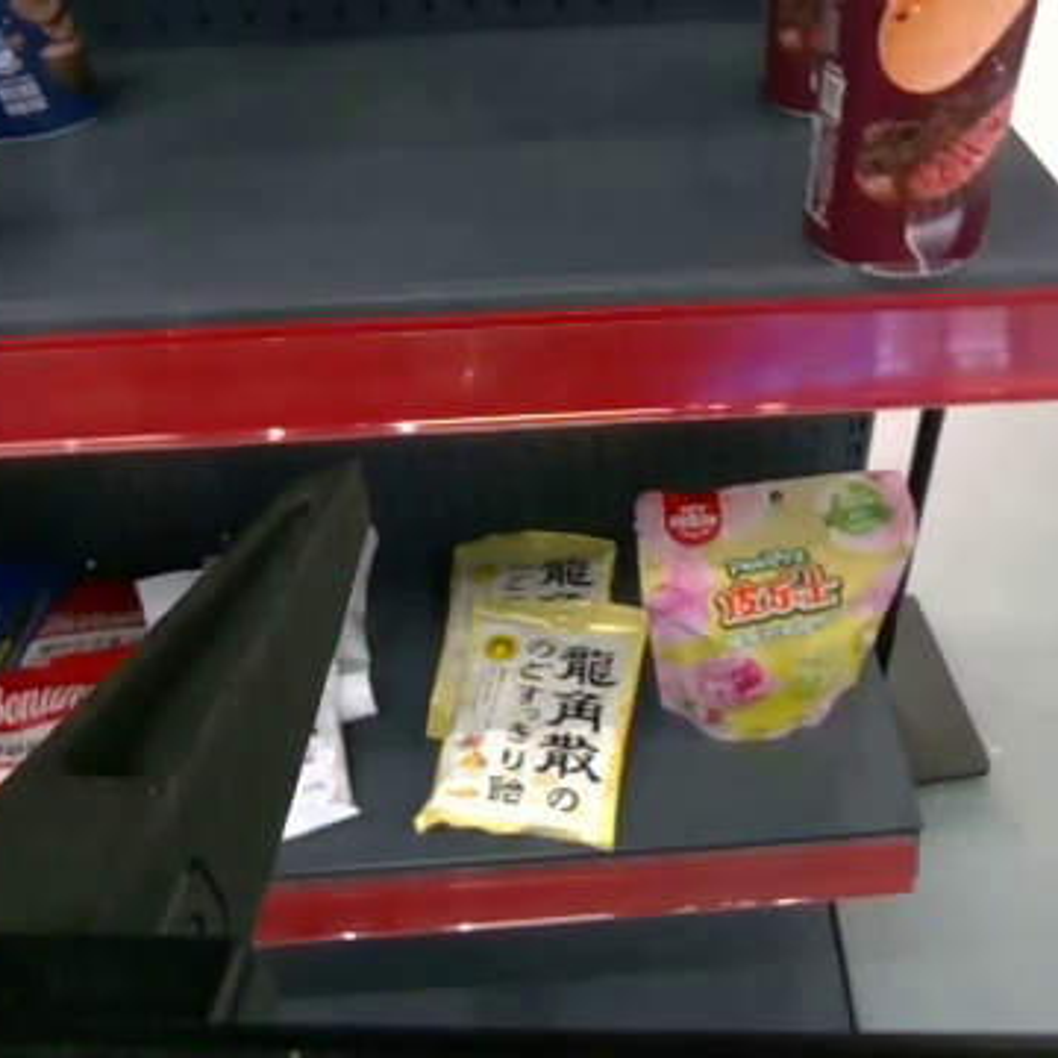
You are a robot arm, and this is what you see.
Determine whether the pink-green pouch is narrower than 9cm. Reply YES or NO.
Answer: NO
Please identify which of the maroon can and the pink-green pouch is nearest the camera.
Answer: the maroon can
